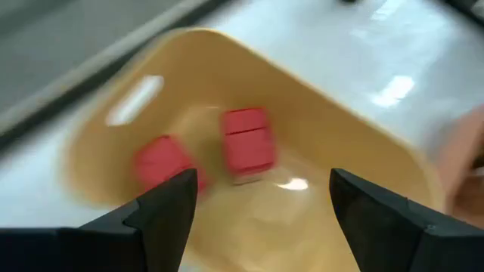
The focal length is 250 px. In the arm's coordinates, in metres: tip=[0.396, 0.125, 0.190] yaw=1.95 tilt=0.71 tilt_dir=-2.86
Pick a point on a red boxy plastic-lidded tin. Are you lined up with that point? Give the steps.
Red boxy plastic-lidded tin: pixel (249, 146)
Going straight down, the gripper lands at: (239, 211)
Offset right in the image ≈ 0.004 m
Offset up in the image ≈ 0.052 m
Image right, in the arm's axes = (cos(yaw), sin(yaw)) = (cos(1.95), sin(1.95)) = (-0.370, 0.929)
Image up, in the arm's axes = (-sin(yaw), cos(yaw)) = (-0.929, -0.370)
Move = offset right · image right + offset up · image up = 0.004 · (-0.370, 0.929) + 0.052 · (-0.929, -0.370) = (-0.050, -0.016) m
Goal = tip + move = (0.396, 0.125) + (-0.050, -0.016) = (0.346, 0.109) m
Length of the move = √((-0.050)² + (-0.016)²) = 0.052 m
Lined up (within 0.02 m)? 0.052 ≥ 0.02, so no
